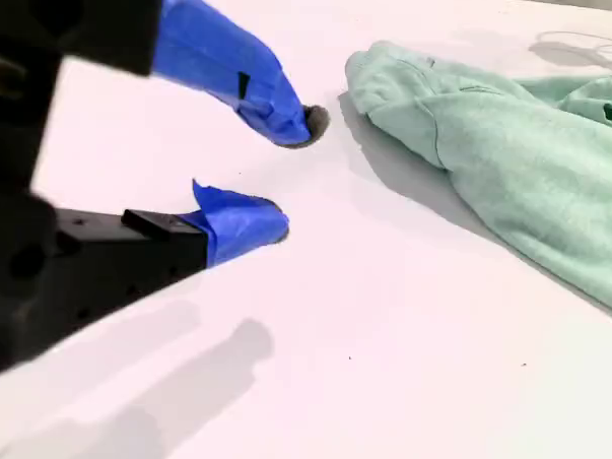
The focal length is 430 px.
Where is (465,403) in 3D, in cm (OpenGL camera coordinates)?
(4.9, -5.8, -13.5)

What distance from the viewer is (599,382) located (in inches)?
5.47

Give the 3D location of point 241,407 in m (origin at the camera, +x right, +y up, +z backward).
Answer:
(-0.019, -0.059, -0.138)

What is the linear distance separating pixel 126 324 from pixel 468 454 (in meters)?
0.121

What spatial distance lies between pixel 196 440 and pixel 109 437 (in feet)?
0.082

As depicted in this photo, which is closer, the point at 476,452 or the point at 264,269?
the point at 476,452

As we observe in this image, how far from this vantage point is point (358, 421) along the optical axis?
13.2 cm

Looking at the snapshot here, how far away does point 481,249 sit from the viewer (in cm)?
19.1

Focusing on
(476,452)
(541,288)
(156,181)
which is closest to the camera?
(476,452)

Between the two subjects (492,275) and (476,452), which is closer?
(476,452)

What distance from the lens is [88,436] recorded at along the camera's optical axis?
0.134 meters

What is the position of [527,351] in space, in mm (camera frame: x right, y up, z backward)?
(75, -46, -149)

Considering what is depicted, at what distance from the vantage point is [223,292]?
0.175 meters

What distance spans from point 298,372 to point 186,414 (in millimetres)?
36

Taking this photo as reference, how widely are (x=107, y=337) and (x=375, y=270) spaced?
0.103 m

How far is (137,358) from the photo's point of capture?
0.154 meters

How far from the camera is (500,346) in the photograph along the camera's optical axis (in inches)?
5.92

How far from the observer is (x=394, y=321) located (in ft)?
0.527

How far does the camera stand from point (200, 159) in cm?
26.1

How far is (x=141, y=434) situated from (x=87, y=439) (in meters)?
0.015

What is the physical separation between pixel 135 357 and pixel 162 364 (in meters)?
0.010

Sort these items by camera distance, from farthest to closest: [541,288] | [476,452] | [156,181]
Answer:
1. [156,181]
2. [541,288]
3. [476,452]

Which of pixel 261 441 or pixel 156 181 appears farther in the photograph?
pixel 156 181
